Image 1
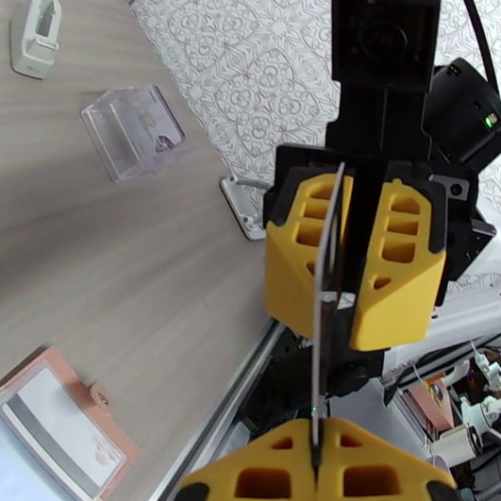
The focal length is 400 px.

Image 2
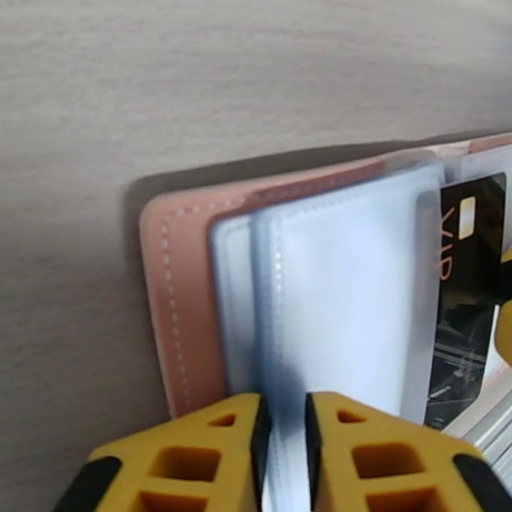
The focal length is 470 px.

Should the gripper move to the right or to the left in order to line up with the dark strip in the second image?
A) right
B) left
A) right

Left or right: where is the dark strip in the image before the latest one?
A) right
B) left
B) left

